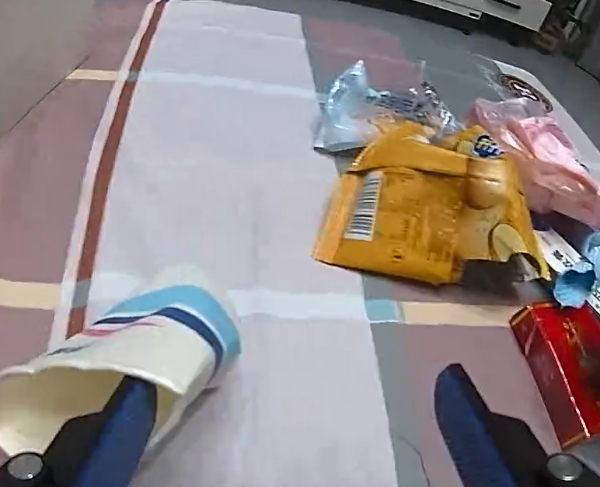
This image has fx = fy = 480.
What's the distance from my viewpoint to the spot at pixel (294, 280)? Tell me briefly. Along the camera's viewing axis, the spot at pixel (294, 280) is 25.5 centimeters out.
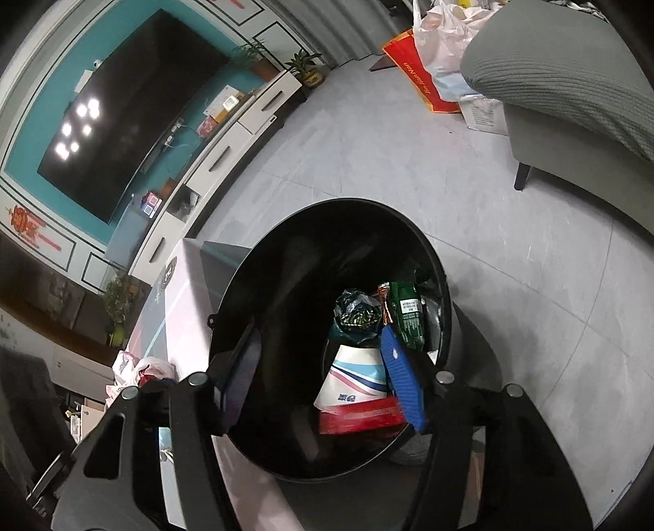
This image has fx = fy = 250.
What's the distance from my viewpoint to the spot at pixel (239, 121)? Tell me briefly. Along the camera's viewing axis, the spot at pixel (239, 121) is 157.6 centimeters out.
